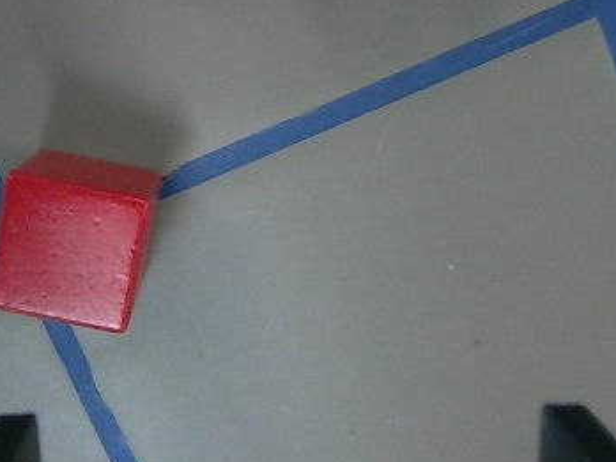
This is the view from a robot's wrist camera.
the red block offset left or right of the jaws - 62 mm to the left
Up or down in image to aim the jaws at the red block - up
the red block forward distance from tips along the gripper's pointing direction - 119 mm
